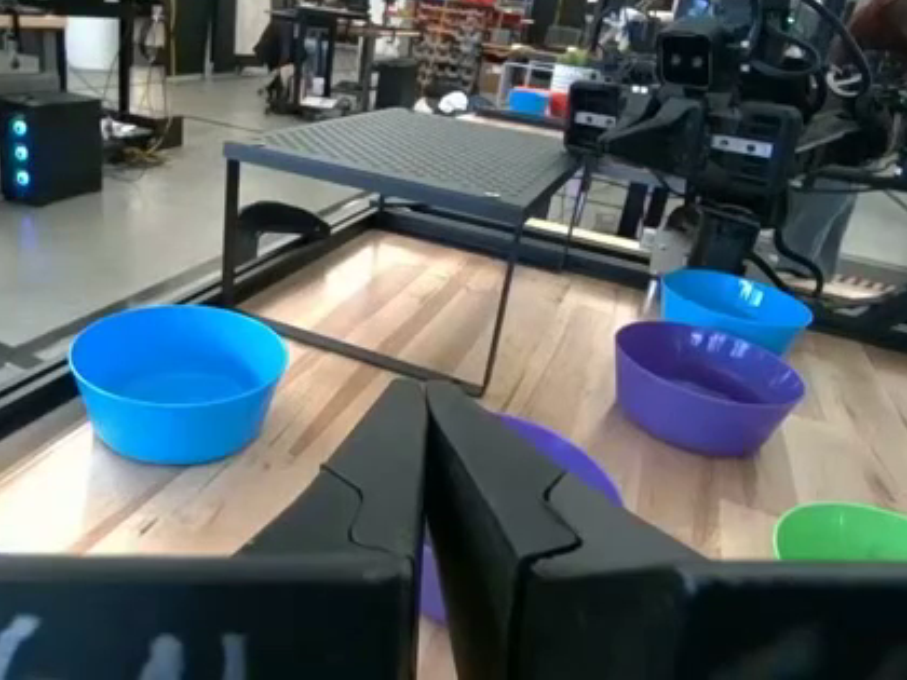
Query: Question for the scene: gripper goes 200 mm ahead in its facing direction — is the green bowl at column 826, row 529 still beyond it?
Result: nope
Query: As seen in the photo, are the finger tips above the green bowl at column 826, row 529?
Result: yep
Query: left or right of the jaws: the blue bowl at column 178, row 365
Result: left
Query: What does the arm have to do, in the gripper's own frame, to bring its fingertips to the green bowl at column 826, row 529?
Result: 198 mm right, then 151 mm down, then 166 mm forward
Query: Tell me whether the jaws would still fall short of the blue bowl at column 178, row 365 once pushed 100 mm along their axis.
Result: yep
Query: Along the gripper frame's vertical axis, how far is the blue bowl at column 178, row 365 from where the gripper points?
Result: 129 mm down
